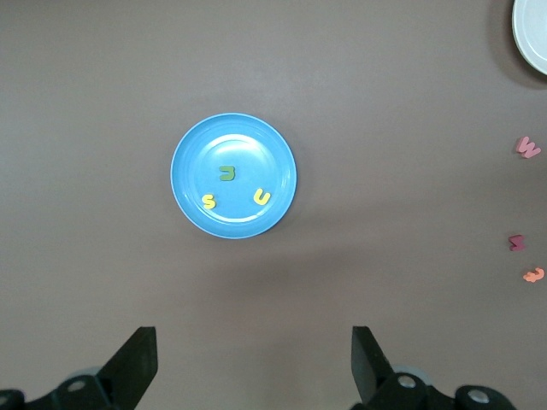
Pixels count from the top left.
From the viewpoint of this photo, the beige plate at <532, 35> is 0.490 m away.
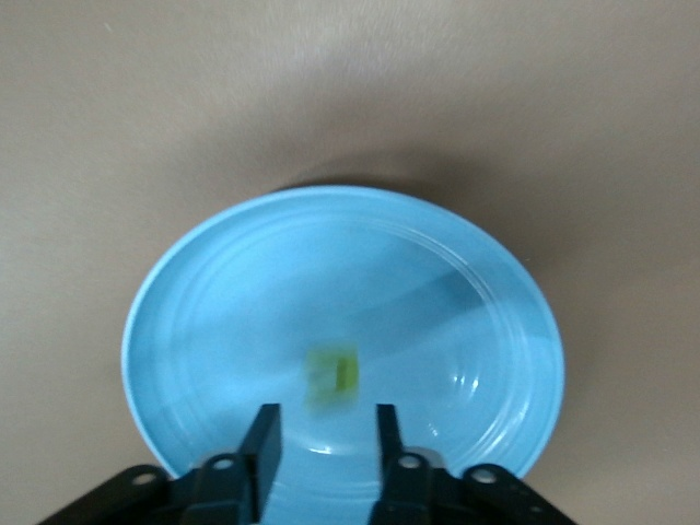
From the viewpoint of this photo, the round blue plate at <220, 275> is 0.189 m away.
